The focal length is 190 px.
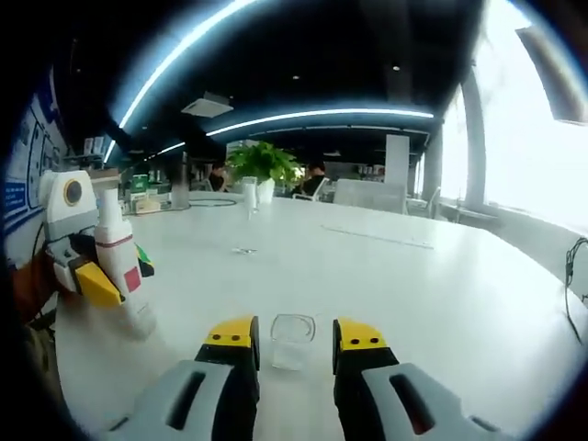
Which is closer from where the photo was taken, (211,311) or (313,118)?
(211,311)

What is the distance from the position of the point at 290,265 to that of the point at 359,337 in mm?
204

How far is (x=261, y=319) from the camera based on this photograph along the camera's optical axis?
0.511ft

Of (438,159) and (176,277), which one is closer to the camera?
(176,277)

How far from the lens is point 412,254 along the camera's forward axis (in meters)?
0.351

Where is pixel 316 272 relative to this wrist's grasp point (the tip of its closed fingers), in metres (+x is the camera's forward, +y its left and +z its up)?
(0.132, -0.008, -0.006)

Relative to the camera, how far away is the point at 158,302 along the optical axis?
0.479 ft

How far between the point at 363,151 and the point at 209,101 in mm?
4290

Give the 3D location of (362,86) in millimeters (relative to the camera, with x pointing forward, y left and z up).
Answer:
(2582, -1018, 2392)

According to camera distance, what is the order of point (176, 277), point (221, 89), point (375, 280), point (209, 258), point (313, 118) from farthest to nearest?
point (313, 118) → point (221, 89) → point (209, 258) → point (375, 280) → point (176, 277)

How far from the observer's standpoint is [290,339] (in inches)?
5.30

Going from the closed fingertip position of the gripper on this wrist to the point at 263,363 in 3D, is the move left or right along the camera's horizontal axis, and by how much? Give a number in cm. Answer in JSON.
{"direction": "left", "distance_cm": 3.8}

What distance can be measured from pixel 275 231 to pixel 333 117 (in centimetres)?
460.5

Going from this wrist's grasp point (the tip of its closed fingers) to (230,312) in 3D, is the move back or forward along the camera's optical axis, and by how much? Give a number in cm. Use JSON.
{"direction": "forward", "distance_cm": 3.1}

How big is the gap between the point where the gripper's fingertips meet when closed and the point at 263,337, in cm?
5.3

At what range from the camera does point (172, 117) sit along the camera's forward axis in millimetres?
3328

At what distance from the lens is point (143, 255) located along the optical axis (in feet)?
0.384

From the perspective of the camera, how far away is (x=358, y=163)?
17.411 ft

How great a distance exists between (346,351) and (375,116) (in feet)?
16.027

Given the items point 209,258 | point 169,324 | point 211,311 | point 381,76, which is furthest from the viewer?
point 381,76

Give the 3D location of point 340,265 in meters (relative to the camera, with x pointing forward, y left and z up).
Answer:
(0.289, -0.057, -0.057)

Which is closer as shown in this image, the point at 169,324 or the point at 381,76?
the point at 169,324

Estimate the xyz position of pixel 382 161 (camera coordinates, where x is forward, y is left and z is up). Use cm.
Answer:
(518.3, -235.4, 194.0)

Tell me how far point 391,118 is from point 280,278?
4920 mm

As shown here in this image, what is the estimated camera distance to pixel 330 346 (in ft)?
0.421

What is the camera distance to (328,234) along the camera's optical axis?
0.460 meters

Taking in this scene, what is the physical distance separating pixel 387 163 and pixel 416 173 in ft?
3.563
